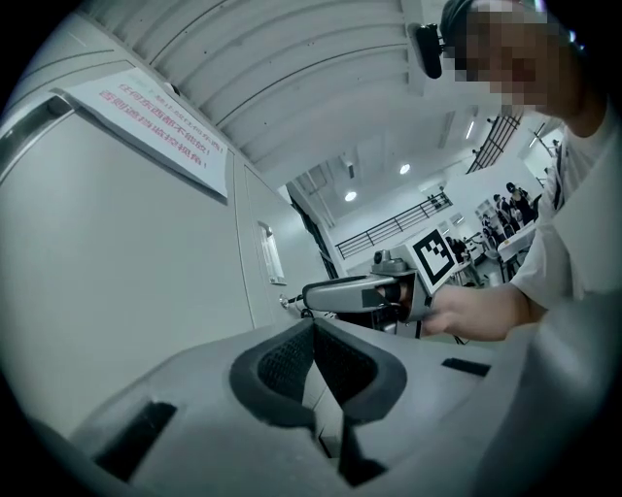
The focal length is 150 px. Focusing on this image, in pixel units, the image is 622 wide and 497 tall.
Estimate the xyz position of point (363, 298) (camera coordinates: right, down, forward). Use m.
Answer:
(0.054, 0.051, 0.141)

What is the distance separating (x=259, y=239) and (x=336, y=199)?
5898 mm

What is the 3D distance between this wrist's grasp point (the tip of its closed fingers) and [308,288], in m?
0.05

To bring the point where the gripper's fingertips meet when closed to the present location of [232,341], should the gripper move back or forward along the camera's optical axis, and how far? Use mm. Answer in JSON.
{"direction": "back", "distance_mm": 44}

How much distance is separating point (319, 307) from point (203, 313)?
0.353 ft

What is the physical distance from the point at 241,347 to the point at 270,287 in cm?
12.1

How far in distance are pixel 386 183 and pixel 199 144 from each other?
6933mm

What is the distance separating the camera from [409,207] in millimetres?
5860

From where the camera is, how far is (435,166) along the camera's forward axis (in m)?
5.09

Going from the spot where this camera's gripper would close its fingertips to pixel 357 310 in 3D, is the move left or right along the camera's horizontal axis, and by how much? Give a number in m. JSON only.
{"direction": "right", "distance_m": 0.040}

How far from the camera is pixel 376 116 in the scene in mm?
993

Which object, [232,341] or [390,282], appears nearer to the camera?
[232,341]

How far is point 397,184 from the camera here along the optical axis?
572.7 centimetres

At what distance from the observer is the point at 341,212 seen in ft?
20.79

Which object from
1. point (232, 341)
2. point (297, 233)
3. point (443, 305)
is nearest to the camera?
point (232, 341)

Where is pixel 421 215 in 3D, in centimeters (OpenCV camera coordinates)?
(504.8, -152.8, 572.5)

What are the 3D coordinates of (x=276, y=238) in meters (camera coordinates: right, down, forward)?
(-0.063, -0.018, 0.265)

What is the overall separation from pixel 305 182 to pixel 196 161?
4672 mm

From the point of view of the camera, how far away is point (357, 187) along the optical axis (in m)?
5.44

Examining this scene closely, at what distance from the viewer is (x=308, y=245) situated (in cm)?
46.7

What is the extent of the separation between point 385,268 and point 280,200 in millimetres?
321

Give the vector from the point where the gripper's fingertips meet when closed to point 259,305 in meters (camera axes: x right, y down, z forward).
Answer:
(-0.062, 0.008, 0.038)

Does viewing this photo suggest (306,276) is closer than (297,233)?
Yes

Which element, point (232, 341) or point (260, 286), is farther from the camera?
point (260, 286)

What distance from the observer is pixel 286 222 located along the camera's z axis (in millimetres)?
358

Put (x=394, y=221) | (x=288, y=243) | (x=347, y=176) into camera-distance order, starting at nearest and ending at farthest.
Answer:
(x=288, y=243), (x=347, y=176), (x=394, y=221)

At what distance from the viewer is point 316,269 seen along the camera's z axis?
16.54 inches
